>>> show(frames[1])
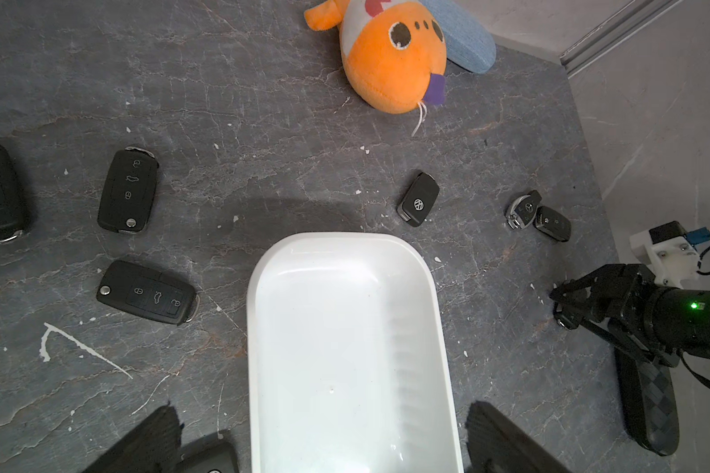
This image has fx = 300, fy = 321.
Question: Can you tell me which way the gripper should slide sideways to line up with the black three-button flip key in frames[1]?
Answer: Left.

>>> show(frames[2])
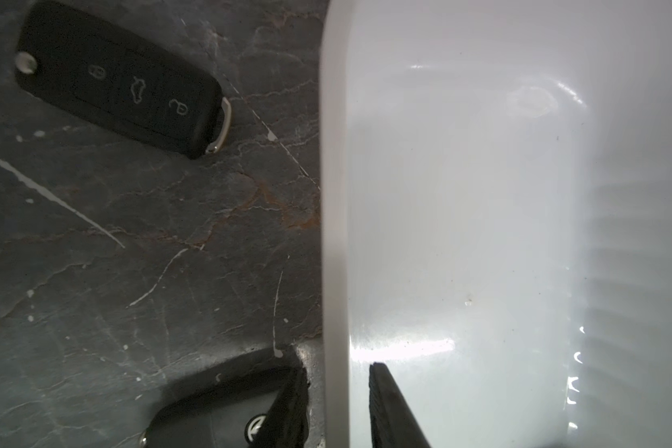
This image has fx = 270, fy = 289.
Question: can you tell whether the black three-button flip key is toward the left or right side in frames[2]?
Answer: Left.

